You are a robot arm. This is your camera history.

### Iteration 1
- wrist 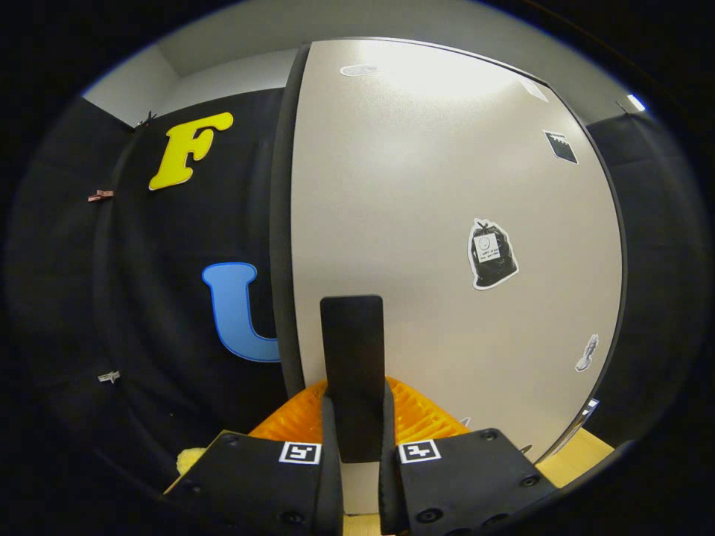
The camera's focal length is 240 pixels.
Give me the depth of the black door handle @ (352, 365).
4.3 inches

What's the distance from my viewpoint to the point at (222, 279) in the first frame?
21.7 inches


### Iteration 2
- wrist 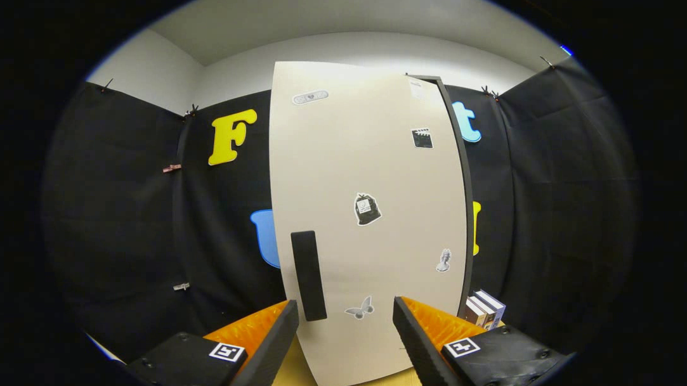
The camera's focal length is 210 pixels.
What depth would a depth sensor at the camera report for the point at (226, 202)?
31.0 inches

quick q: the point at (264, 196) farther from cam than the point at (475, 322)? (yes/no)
yes

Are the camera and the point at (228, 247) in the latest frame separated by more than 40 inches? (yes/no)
no

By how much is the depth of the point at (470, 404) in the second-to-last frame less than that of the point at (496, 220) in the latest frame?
23.5 inches

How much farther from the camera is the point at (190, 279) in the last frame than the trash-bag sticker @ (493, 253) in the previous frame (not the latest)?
20.4 inches

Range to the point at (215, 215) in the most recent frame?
30.2 inches

